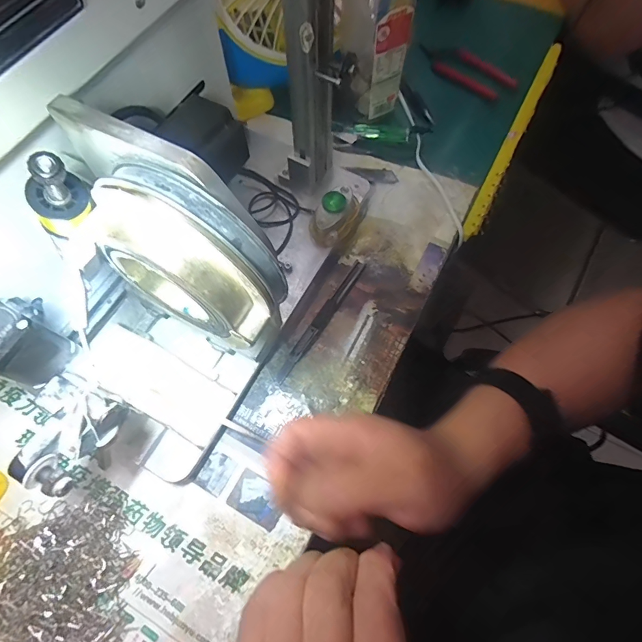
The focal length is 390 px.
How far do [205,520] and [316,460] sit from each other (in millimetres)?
159

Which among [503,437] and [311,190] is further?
[311,190]

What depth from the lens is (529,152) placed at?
34.14 inches

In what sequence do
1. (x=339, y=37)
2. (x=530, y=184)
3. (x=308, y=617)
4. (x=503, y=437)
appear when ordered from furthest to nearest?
1. (x=530, y=184)
2. (x=339, y=37)
3. (x=503, y=437)
4. (x=308, y=617)

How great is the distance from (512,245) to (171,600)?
1212 millimetres

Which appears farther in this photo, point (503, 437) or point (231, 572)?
point (231, 572)

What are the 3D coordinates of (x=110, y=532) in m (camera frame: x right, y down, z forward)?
(-0.168, 0.169, 0.311)

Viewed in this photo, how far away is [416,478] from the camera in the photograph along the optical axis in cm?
20.6

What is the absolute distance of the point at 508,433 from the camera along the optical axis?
0.26m

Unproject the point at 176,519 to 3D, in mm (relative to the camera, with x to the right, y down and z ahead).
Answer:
(-117, 161, 316)

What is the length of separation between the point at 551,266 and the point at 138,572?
48.81 inches

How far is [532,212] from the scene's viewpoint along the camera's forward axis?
102.0cm

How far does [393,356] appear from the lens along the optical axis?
36.7cm

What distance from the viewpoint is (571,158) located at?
792 millimetres

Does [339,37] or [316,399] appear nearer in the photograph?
[316,399]

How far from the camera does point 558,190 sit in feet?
2.91

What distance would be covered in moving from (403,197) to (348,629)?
38.1 cm

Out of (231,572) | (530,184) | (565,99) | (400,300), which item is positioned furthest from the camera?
(530,184)

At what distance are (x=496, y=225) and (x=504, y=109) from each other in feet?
2.51

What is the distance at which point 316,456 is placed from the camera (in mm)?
216

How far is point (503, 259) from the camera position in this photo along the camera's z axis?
125.6cm

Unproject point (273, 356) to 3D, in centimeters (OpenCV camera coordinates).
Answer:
(-4.4, 3.3, 36.4)

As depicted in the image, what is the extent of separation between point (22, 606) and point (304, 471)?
0.26 meters
